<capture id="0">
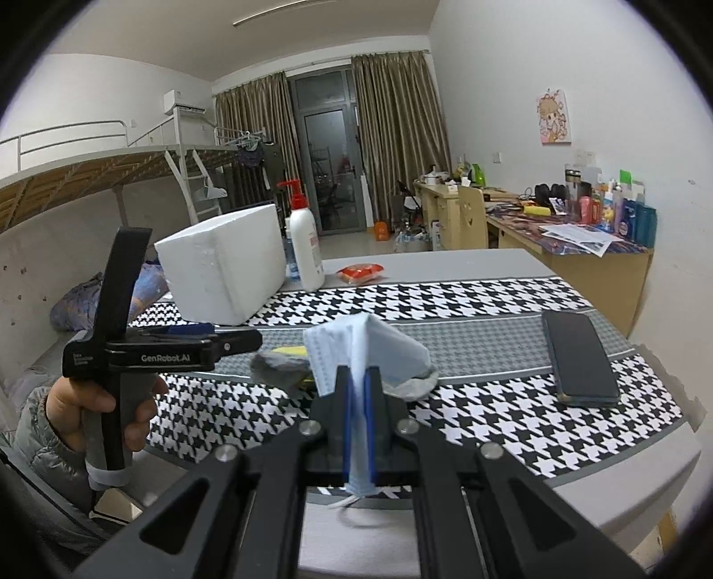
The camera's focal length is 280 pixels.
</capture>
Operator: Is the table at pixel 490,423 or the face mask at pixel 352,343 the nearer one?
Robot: the face mask
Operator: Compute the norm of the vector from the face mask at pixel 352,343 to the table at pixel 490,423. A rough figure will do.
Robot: 16 centimetres
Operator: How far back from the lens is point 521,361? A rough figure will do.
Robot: 25 centimetres
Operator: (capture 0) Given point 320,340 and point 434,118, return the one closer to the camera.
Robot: point 320,340
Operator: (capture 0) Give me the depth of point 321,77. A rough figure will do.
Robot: 298 centimetres
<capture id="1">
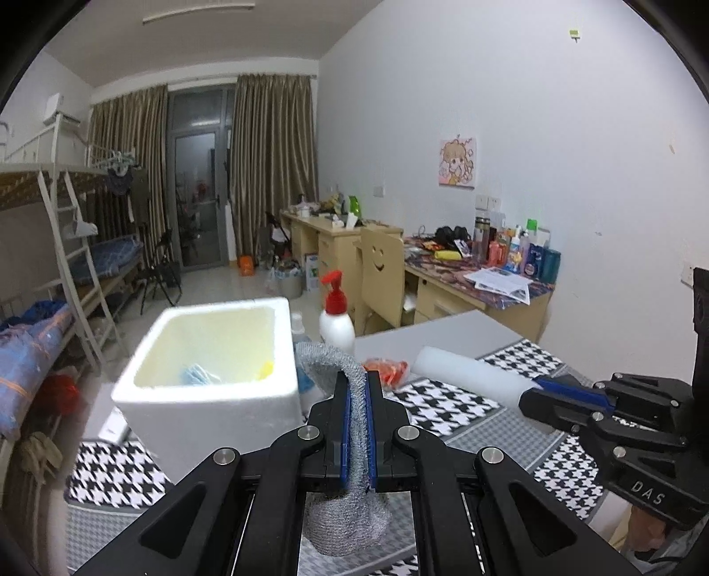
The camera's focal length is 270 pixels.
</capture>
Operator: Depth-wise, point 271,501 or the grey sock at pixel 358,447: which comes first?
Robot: point 271,501
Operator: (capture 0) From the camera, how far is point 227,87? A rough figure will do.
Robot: 291 centimetres
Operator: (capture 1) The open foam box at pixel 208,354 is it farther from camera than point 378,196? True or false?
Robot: false
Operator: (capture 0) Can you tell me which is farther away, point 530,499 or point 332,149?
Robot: point 332,149
